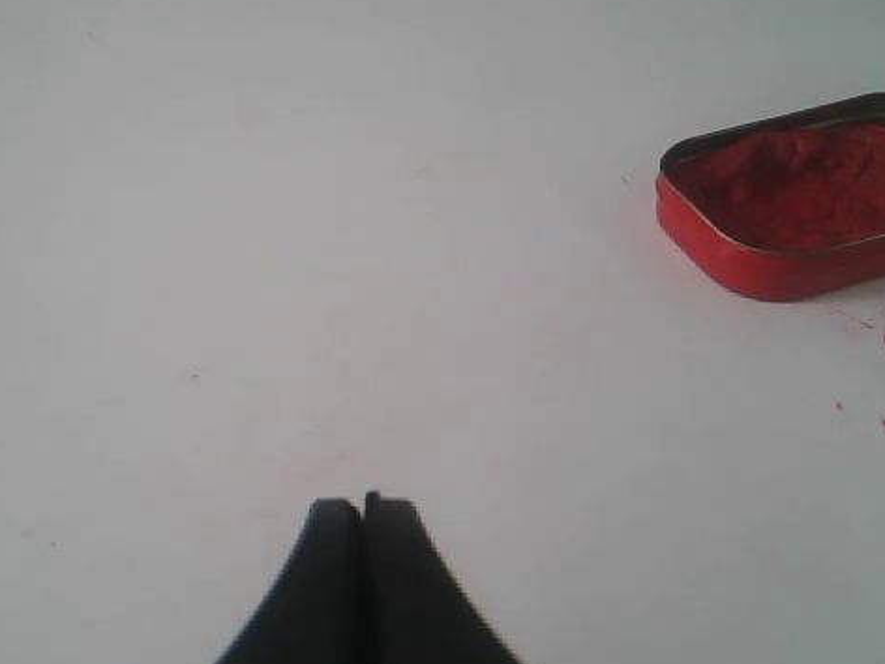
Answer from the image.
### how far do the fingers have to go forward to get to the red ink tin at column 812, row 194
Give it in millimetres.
306 mm

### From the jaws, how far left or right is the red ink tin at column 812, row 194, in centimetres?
20.5 cm right

